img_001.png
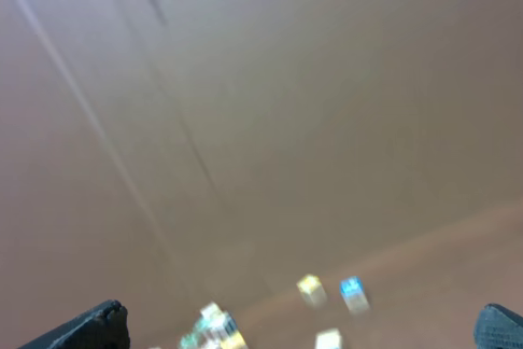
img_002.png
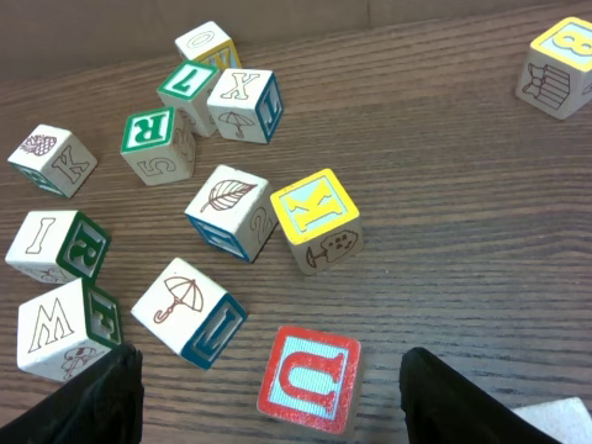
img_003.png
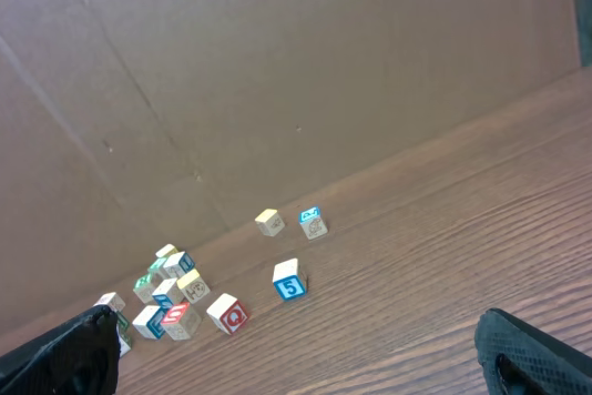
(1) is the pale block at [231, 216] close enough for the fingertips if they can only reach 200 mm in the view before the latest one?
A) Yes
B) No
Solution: A
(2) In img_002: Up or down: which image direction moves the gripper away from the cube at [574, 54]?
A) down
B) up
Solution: A
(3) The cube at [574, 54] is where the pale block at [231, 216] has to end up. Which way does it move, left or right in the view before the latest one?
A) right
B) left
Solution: A
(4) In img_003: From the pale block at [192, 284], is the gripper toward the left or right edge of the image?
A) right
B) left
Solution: A
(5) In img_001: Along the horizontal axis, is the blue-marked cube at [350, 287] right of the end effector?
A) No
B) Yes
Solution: B
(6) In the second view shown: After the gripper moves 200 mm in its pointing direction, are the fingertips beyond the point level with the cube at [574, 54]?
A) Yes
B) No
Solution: A
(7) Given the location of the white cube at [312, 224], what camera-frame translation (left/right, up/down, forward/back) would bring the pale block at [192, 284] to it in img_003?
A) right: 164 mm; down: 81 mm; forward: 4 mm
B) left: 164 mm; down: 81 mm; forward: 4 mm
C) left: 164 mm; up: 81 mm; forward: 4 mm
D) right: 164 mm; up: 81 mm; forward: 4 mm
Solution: D
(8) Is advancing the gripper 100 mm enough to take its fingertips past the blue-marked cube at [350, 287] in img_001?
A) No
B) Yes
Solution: A
